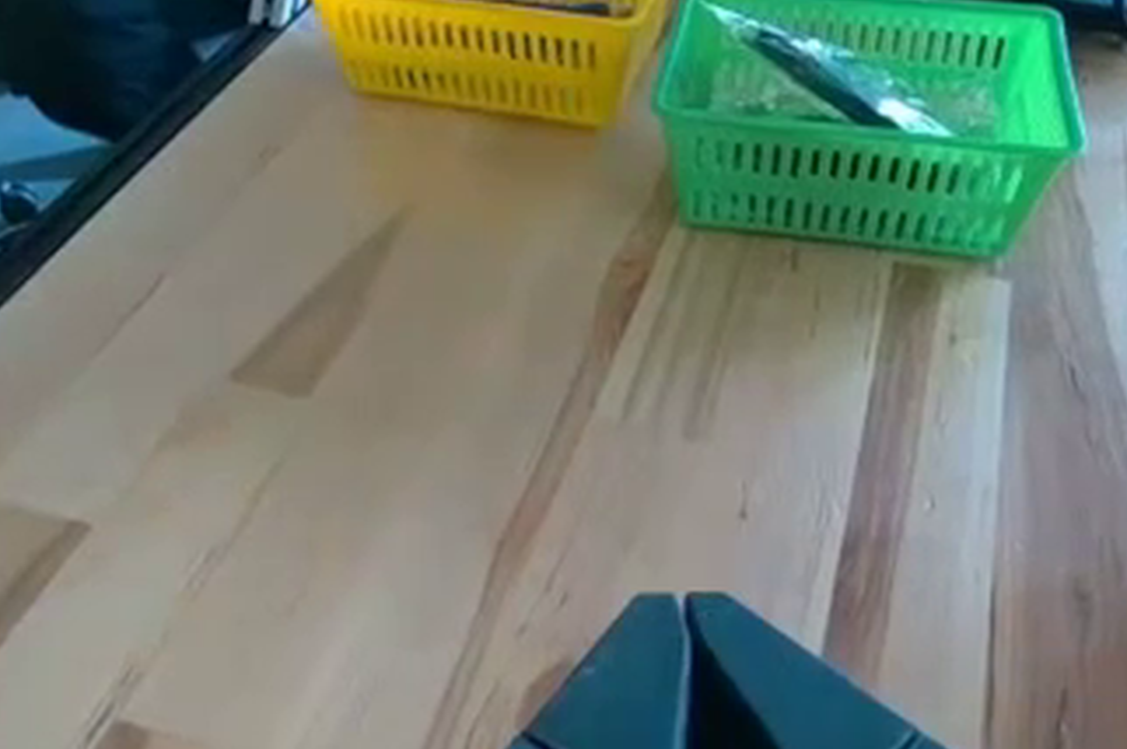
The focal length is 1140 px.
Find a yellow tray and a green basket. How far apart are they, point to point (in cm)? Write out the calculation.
Yellow tray: at (502, 57), depth ≈ 49.4 cm
Green basket: at (796, 176), depth ≈ 42.5 cm
Difference in the image plane ≈ 13.4 cm
Depth difference = 49.4 - 42.5 = 6.9 cm
Distance = sqrt(difference in the image plane^2 + depth difference^2) = sqrt(13.4^2 + 6.9^2) = 15.1 cm
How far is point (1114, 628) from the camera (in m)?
0.319
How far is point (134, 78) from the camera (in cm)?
122.4
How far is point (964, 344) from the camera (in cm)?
40.5
